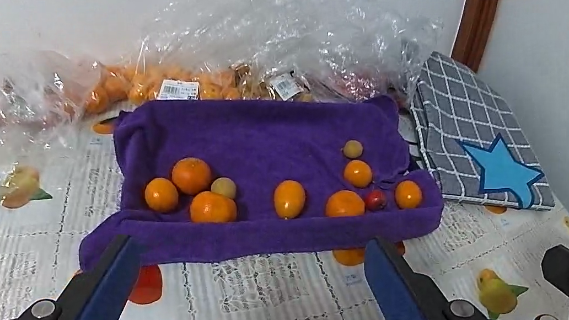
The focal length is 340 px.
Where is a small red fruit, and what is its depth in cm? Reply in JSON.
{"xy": [375, 200], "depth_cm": 34.2}
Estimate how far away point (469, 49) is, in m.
0.661
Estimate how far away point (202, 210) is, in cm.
29.8
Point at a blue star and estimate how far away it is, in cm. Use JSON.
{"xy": [504, 173], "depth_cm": 40.0}
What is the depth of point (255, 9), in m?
0.514
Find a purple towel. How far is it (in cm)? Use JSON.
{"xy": [256, 143], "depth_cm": 43.5}
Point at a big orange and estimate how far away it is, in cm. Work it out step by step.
Location: (192, 175)
Edge pixels: (175, 184), (209, 167)
Size in the image = √((209 − 175)² + (184 − 167)²) = 38 px
True size ≈ 3.9 cm
Depth = focal length × true size ÷ size in the image = 340 × 3.9 ÷ 38 = 34.9 cm
